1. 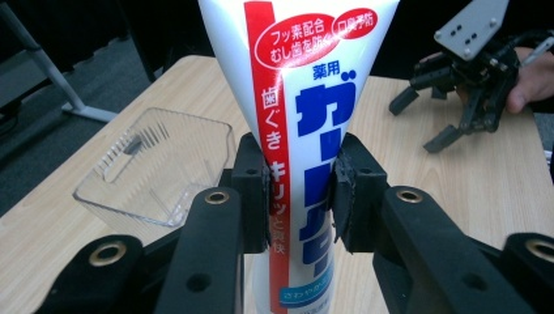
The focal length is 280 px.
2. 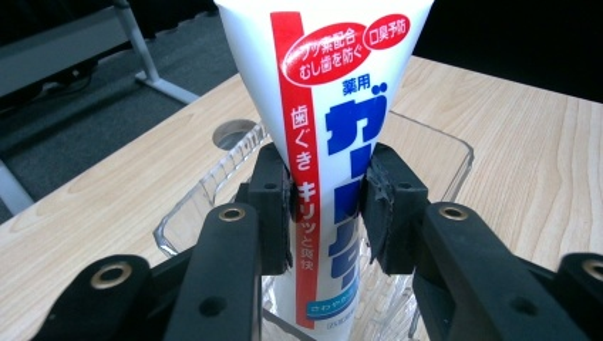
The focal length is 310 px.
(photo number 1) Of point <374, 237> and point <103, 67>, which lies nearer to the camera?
point <374, 237>

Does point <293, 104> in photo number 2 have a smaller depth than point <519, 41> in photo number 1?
yes

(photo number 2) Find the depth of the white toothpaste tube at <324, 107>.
roughly 7.9 centimeters

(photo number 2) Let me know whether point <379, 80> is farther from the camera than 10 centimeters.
no

